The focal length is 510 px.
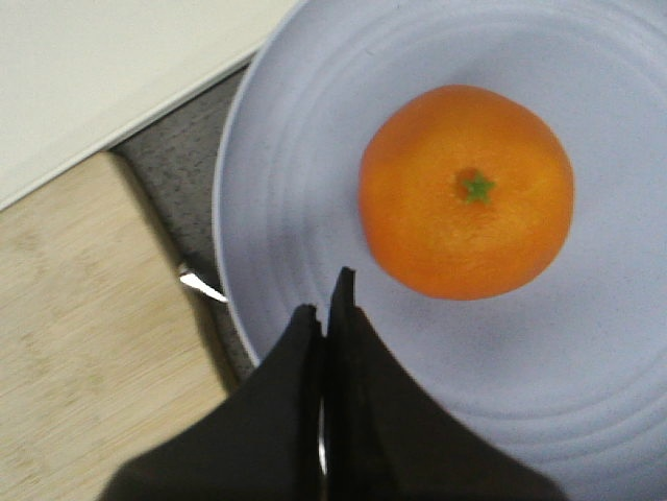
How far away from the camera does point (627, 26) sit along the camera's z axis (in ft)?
0.669

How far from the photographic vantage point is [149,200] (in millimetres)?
233

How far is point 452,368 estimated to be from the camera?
211 mm

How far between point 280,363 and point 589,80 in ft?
0.620

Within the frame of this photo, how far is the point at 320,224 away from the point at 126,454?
12.3 cm

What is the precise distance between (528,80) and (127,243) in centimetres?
18.3

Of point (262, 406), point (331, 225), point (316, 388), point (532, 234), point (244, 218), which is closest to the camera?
point (262, 406)

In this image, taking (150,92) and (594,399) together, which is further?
(150,92)

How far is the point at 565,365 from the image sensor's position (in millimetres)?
208

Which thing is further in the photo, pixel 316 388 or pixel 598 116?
pixel 598 116

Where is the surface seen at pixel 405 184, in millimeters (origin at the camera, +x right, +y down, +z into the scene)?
(23, -14, 164)

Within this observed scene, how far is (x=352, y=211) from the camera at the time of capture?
0.224 metres

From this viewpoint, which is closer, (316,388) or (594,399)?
(316,388)

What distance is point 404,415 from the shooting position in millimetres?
75

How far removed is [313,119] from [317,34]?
34 millimetres

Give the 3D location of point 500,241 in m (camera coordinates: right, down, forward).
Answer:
(0.051, 0.004, 0.158)

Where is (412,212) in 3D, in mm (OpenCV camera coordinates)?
(25, -5, 163)

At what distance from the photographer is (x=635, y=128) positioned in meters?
0.211

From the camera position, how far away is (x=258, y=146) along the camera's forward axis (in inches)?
8.14

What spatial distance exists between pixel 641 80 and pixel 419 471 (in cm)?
21.1

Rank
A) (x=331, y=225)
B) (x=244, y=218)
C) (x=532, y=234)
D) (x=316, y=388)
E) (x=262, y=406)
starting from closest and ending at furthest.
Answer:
1. (x=262, y=406)
2. (x=316, y=388)
3. (x=532, y=234)
4. (x=244, y=218)
5. (x=331, y=225)

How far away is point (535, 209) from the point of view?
15.8 cm

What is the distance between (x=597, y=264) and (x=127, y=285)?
0.194 metres
